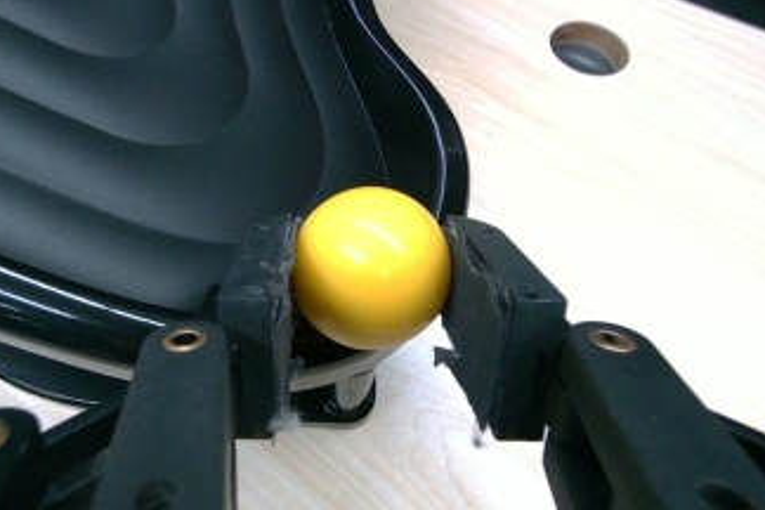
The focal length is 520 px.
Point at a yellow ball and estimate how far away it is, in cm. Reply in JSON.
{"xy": [371, 256], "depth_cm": 9.1}
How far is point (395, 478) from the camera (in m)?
0.204
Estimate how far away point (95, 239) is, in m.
0.134
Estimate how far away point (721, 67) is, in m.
0.322
